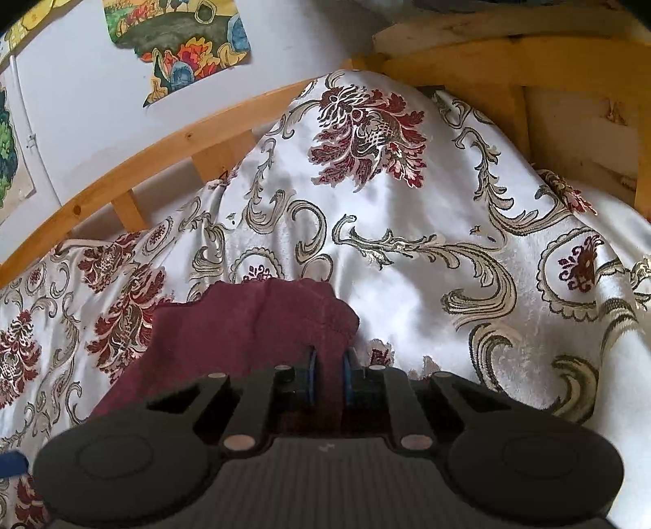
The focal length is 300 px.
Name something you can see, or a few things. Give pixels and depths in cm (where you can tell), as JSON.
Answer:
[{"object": "wooden bed rail", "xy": [134, 163], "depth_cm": 43.5}, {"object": "maroon garment", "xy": [227, 326]}, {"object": "white bedspread", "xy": [407, 252], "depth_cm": 22.6}]

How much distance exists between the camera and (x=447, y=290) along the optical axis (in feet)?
0.602

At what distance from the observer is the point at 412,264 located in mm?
213

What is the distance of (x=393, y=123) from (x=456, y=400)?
0.306 meters

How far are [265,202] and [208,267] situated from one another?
0.100 m

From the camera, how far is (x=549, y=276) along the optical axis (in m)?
0.143

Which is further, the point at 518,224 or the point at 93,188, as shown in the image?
the point at 93,188

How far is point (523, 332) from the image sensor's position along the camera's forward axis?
12.8 cm

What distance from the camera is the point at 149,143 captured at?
1.568 feet

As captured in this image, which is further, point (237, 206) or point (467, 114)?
point (237, 206)

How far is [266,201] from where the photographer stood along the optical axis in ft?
1.112

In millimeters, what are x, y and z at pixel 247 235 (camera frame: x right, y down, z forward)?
(-90, -52, 325)

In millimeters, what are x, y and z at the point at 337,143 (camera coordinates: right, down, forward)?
(9, -154, 310)

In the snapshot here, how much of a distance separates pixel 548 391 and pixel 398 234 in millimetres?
168

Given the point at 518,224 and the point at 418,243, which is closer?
the point at 518,224

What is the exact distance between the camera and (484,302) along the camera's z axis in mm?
160

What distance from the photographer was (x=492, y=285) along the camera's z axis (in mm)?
174

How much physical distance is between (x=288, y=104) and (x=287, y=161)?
0.203 metres
